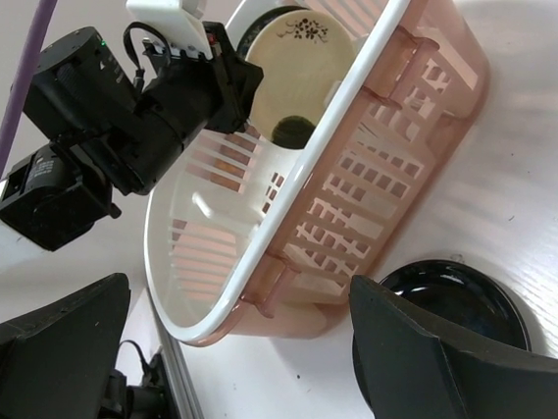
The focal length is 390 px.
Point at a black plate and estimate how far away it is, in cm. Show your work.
Position in the image: (447, 288)
Edges: (401, 268), (522, 322)
Apparent span = √((522 − 401)² + (322 − 268)²) = 133 px
True span ≈ 10.3 cm
Distance from the camera = focal length × true span ÷ apparent span = 390 × 10.3 ÷ 133 = 30.2 cm
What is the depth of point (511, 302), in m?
0.28
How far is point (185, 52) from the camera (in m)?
0.31
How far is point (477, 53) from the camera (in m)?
0.33
